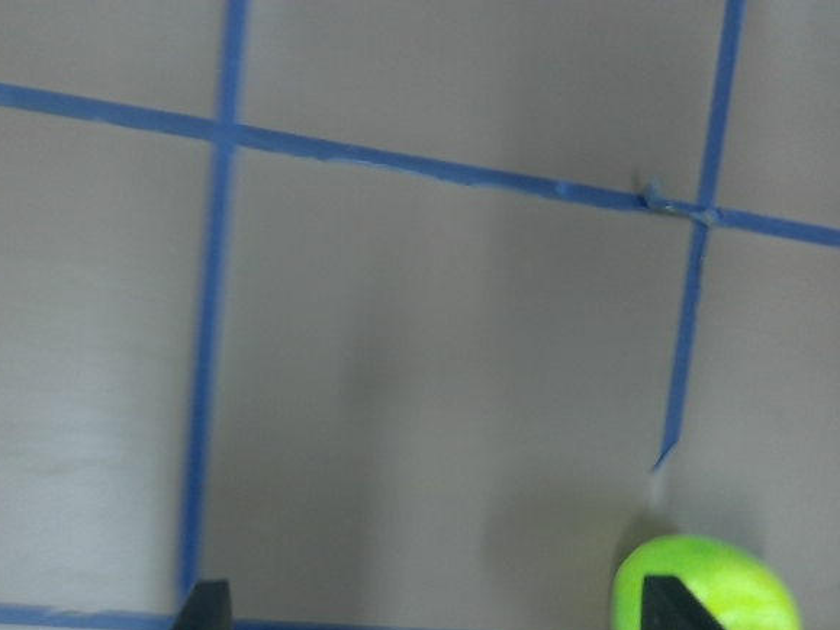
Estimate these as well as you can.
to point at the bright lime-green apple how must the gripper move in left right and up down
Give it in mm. right 165 millimetres, down 79 millimetres
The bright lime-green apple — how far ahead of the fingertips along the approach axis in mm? 157 millimetres
